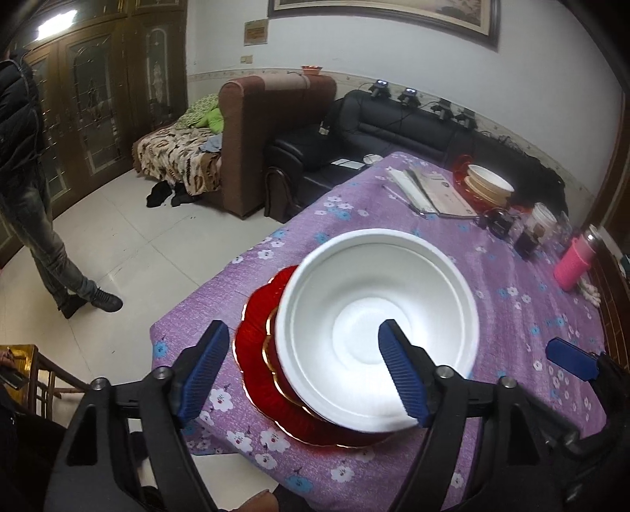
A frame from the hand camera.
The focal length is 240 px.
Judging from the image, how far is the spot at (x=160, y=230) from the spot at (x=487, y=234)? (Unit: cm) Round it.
178

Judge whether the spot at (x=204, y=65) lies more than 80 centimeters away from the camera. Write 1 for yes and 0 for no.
1

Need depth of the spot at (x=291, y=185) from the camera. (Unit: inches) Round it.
55

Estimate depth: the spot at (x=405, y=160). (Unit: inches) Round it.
27

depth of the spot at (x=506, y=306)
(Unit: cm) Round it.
31

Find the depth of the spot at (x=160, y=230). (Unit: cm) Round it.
150

